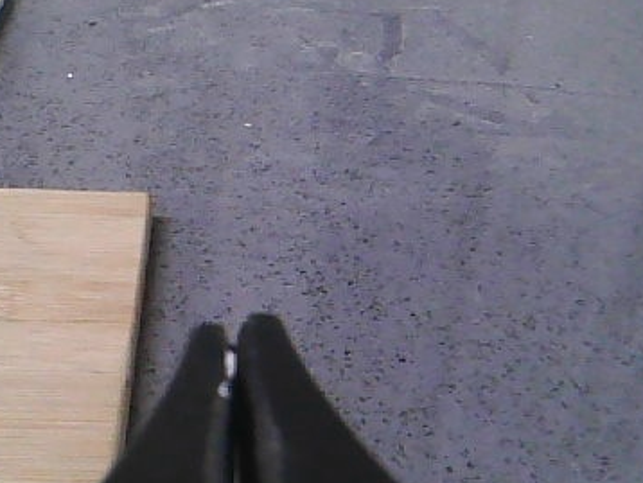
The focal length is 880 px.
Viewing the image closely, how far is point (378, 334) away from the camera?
359 millimetres

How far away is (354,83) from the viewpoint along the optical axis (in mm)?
533

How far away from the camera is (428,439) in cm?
32.0

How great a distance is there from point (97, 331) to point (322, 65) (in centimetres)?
28.3

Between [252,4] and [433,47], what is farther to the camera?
[252,4]

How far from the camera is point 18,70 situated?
51.1cm

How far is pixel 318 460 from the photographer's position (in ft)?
0.27

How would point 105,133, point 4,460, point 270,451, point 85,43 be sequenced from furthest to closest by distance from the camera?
point 85,43 > point 105,133 > point 4,460 > point 270,451

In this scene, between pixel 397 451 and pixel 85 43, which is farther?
pixel 85 43

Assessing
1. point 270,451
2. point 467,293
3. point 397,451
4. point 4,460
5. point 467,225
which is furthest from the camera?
point 467,225

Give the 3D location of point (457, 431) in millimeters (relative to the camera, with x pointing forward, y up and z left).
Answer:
(324, -65, -46)

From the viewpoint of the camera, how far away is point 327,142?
47.4 cm

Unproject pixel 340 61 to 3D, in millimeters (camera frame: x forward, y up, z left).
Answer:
(557, 114, -12)

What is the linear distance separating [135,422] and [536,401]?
0.14 meters

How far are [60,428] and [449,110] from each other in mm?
311

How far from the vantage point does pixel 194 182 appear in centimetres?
43.3

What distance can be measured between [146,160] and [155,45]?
5.55 inches

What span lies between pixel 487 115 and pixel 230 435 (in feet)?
1.46

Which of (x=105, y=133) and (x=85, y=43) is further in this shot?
(x=85, y=43)

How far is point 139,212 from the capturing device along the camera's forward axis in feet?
1.24

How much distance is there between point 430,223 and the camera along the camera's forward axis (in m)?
0.42

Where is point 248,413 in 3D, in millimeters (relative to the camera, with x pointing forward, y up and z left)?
(91, -17, 7)

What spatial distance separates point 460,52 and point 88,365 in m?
0.36
